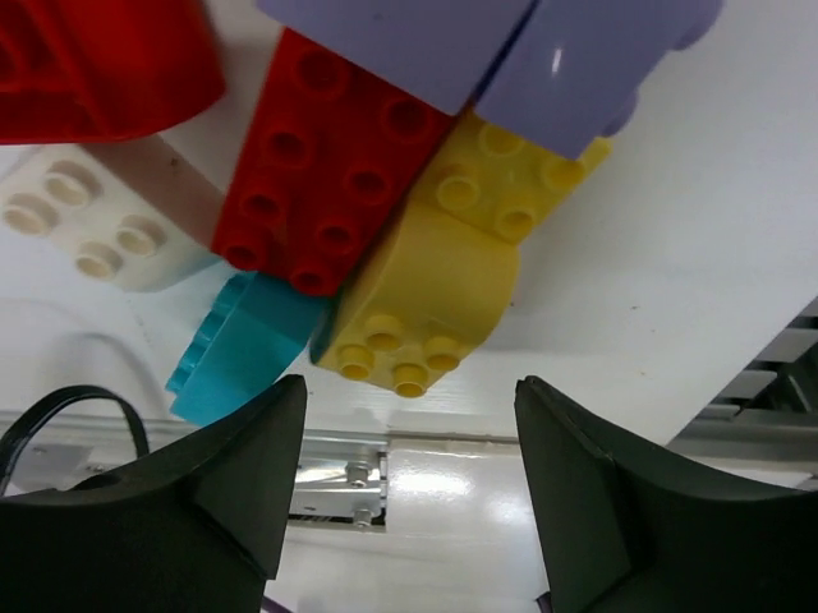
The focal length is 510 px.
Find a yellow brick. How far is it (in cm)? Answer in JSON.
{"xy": [428, 287], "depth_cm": 10.9}
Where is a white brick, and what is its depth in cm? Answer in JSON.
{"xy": [90, 217], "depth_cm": 11.2}
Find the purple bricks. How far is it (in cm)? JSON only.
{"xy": [511, 51], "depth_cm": 6.8}
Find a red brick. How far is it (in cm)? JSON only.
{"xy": [326, 166], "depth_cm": 9.8}
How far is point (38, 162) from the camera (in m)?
0.102
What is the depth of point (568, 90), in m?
0.072
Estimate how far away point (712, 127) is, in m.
0.109
